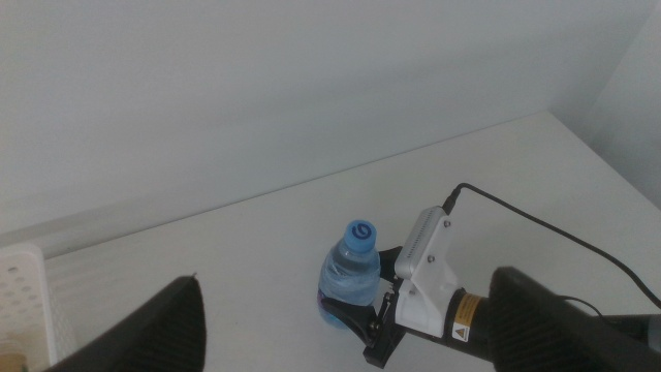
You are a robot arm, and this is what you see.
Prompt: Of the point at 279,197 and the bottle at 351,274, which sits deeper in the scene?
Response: the point at 279,197

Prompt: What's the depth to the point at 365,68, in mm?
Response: 611 mm

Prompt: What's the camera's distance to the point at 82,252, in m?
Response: 0.619 m

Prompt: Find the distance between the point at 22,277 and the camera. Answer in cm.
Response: 46.0 cm

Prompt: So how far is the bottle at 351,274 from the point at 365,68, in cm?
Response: 27.9 cm

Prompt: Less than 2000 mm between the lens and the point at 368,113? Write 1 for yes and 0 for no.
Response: 1

